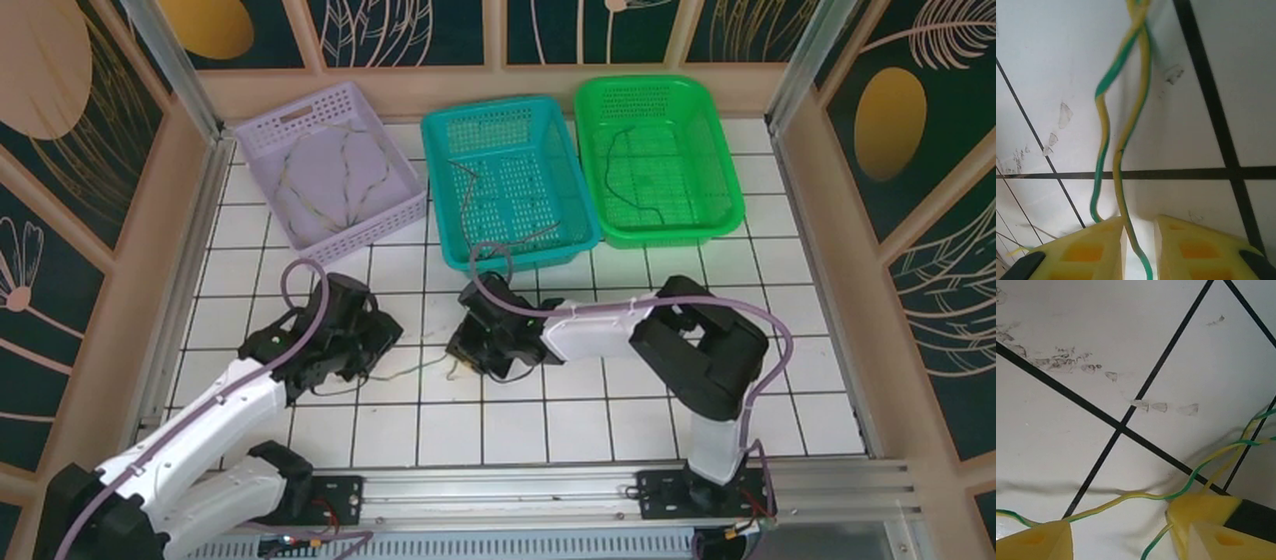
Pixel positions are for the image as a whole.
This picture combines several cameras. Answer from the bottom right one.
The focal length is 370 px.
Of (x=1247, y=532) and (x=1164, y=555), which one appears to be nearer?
(x=1247, y=532)

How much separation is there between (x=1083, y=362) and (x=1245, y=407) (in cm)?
12.0

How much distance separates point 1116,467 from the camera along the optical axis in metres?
0.191

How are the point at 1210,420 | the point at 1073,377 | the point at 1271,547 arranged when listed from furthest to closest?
the point at 1210,420 > the point at 1073,377 > the point at 1271,547

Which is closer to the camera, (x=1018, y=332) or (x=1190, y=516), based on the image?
(x=1018, y=332)

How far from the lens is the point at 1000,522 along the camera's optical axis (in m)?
0.163

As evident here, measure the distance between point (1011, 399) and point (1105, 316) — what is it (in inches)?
2.22

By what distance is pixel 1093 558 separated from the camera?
7.85 inches

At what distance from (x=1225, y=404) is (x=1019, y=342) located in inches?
5.15

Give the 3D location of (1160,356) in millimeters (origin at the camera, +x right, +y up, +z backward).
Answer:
(13, 33, -188)

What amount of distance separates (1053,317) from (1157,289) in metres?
0.056

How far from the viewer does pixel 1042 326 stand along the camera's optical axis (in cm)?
15.0

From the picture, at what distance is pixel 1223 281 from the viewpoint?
198 mm

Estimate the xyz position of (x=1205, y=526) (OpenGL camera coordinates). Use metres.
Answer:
(0.016, -0.025, -0.088)

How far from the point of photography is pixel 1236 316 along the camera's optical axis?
0.211 meters

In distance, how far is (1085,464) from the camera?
180mm

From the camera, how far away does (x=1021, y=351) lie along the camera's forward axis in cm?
14.8
